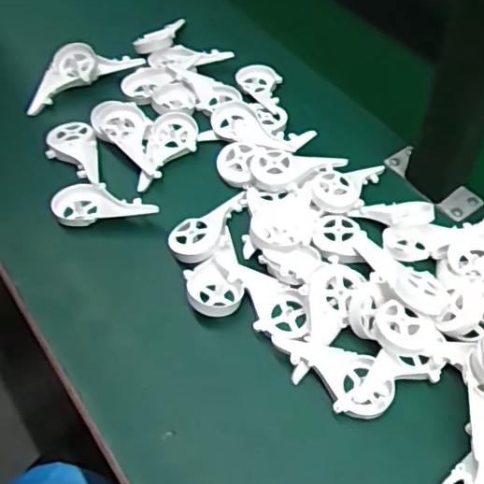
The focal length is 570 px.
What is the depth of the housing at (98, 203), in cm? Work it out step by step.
Endpoints: (60, 223), (157, 206)
True span ≈ 8.9 cm
Span in pixels = √((157 − 60)² + (223 − 206)²) = 98 px
Depth = focal length × true span ÷ span in pixels = 570 × 8.9 ÷ 98 = 51.8 cm
